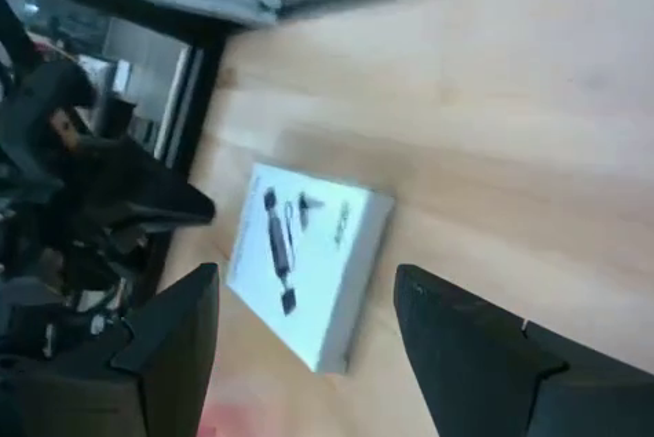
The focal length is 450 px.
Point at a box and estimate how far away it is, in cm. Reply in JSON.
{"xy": [306, 248], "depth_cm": 21.1}
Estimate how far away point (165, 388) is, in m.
0.068
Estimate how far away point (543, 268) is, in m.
0.129
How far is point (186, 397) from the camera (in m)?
0.079
